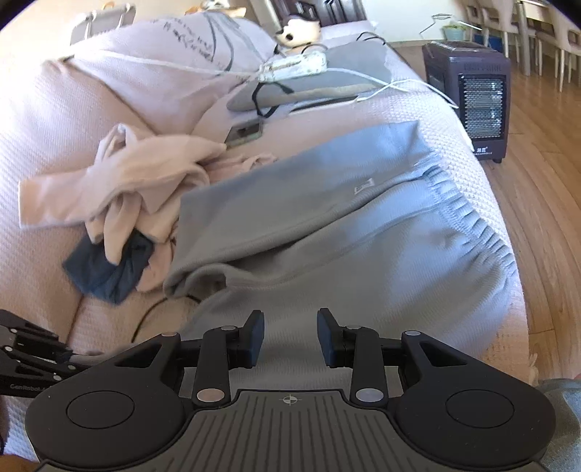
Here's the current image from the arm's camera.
Depth of point (426, 308) from the viewer? (Unit: mm)
Answer:
176
Distance of point (174, 353) relative to point (426, 308)? (Unit: mm)
Answer:
168
Which one is closer up, point (125, 266) or point (407, 179)?
Answer:
point (407, 179)
